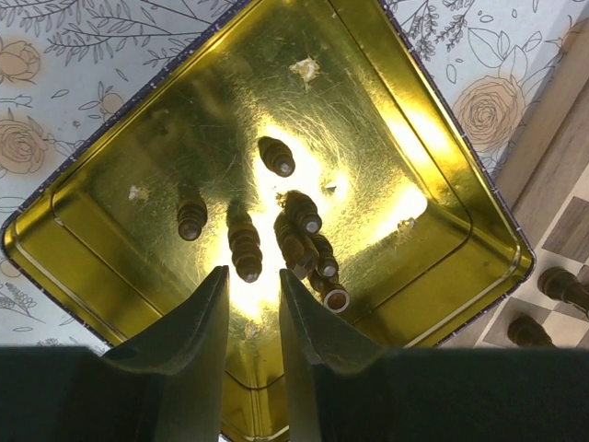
(1) Which of the surface at x=448, y=78 or the surface at x=398, y=31 is the shorter distance from the camera? Return JSON.
Solution: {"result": "surface at x=398, y=31"}
(2) For the log: distance between the surface at x=11, y=63 and the surface at x=545, y=231? In centimetres, please. Round it. Return JSON.
Solution: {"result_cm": 27}
(3) Determine the distance from the surface at x=448, y=78 to the surface at x=458, y=311. In centimetres, please. Round it. Return JSON.
Solution: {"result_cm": 12}
(4) What's the as-the-crow-flies distance from the surface at x=446, y=148 to the surface at x=398, y=31? In centimetres, please. Round it. Return JSON.
Solution: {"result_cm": 6}
